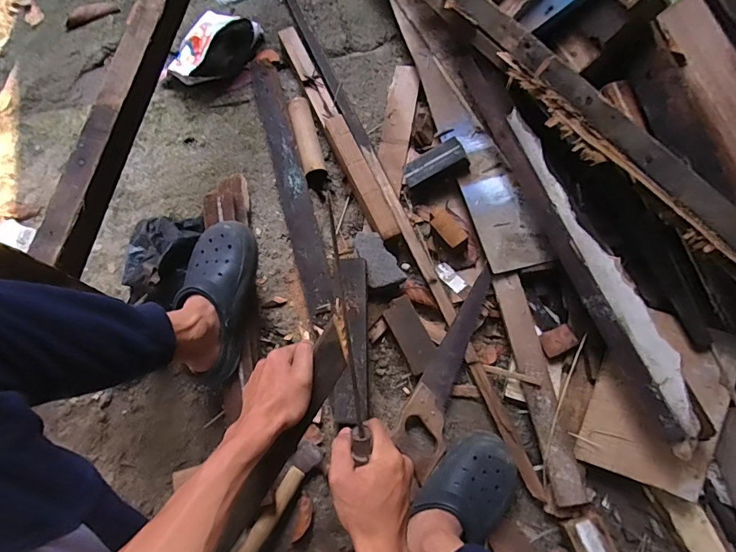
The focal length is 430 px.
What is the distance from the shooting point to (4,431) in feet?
0.949

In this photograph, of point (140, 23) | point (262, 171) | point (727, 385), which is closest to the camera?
point (140, 23)

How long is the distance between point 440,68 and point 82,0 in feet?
3.020

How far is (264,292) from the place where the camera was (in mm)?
846

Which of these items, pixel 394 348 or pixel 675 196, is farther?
pixel 394 348

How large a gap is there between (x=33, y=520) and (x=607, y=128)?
85.3cm

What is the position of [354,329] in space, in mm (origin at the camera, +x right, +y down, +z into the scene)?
(-26, 91, 741)

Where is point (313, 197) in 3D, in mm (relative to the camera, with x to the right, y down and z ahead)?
(-118, -166, 907)

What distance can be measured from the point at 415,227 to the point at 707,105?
0.498 meters

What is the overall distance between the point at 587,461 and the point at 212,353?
0.622 meters

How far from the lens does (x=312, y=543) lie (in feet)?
2.381

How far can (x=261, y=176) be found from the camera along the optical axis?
0.915 m

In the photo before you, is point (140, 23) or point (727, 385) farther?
point (727, 385)

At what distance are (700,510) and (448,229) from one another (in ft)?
1.945

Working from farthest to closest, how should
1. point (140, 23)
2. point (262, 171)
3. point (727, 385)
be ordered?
point (262, 171) > point (727, 385) > point (140, 23)

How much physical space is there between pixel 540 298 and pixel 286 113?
63.1 cm

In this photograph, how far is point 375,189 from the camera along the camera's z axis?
0.856 meters

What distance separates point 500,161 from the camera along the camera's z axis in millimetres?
856

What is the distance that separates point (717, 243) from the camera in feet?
2.097

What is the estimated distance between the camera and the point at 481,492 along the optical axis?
0.690 meters

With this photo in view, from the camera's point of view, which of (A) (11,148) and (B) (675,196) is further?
(A) (11,148)

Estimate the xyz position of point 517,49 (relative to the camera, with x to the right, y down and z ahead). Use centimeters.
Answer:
(25.0, -38.4, 76.3)

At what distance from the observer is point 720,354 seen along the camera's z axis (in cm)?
71.2
